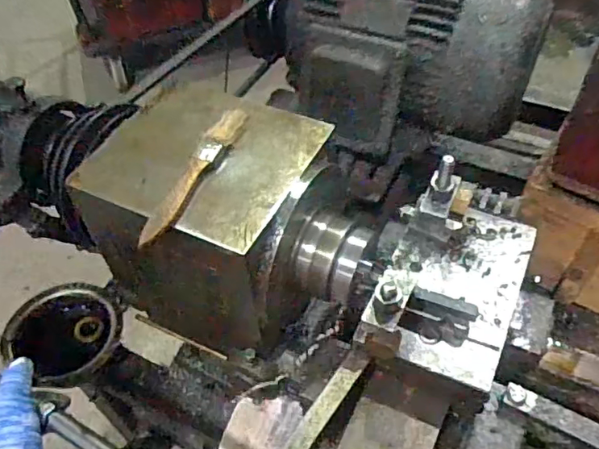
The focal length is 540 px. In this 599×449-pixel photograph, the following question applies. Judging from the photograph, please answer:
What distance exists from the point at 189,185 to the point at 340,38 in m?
0.315

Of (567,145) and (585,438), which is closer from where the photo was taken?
(585,438)

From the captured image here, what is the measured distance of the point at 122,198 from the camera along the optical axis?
0.413 m

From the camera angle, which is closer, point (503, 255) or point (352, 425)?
point (352, 425)

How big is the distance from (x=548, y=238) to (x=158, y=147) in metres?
0.460

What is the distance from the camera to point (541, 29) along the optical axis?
620mm

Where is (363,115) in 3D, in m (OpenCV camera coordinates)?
(0.077, -0.131, 0.660)

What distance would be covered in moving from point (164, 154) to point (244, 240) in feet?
0.377

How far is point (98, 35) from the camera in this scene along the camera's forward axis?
2249 mm

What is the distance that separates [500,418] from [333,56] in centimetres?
41.8

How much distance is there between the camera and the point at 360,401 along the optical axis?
1.481 ft

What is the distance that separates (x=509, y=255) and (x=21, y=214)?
47.5 centimetres

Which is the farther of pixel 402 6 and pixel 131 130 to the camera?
pixel 402 6

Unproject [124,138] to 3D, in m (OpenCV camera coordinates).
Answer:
(-0.152, -0.075, 0.473)

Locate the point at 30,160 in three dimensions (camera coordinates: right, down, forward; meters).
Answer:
(-0.267, -0.063, 0.536)

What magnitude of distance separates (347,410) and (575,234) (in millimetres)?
349

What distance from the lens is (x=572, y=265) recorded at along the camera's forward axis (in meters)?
0.639

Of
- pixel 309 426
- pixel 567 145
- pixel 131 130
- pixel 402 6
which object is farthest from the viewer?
pixel 402 6

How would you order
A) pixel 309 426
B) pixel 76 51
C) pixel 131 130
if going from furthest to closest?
pixel 76 51 → pixel 131 130 → pixel 309 426

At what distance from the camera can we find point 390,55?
2.017 feet

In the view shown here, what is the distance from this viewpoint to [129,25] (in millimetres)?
2278

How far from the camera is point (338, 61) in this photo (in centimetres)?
62.8

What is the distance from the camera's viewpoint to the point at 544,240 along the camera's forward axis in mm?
648
